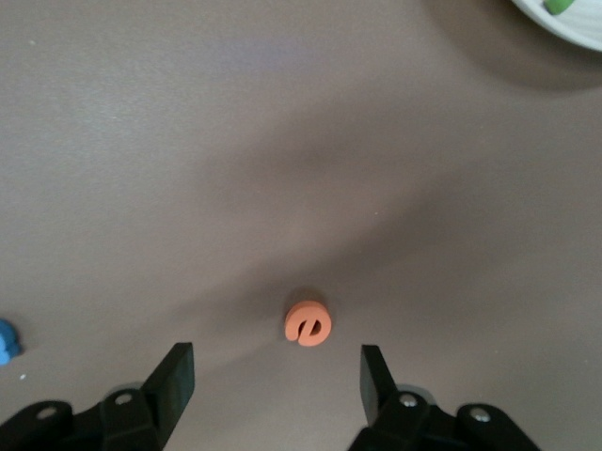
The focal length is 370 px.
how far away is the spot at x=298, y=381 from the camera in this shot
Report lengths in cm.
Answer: About 22.3cm.
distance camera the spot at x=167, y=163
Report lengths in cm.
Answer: The depth is 18.3cm.
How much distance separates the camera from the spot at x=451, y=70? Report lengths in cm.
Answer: The camera is 18.4cm from the spot at x=451, y=70.
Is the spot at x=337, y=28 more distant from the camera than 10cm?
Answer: Yep.
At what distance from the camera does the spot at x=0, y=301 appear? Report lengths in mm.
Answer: The spot at x=0, y=301 sits about 193mm away.
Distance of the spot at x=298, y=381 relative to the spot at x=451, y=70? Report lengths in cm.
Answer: My estimate is 19.5cm.
